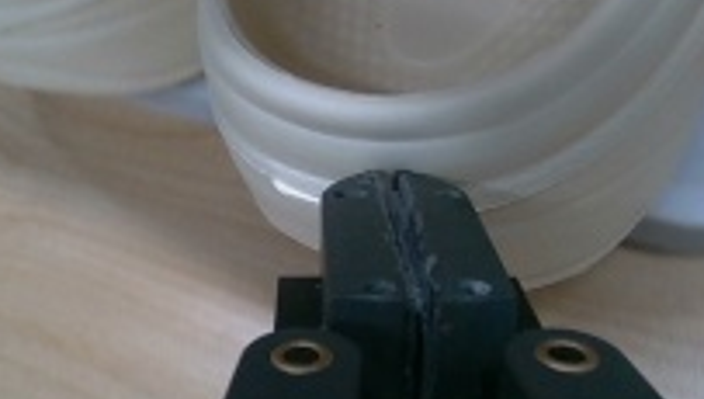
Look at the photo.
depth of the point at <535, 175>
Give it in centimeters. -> 10.3
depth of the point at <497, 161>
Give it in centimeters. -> 9.9
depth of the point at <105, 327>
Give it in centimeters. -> 17.0
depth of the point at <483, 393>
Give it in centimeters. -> 7.8
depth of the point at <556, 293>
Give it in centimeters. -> 15.1
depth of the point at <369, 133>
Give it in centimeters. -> 9.8
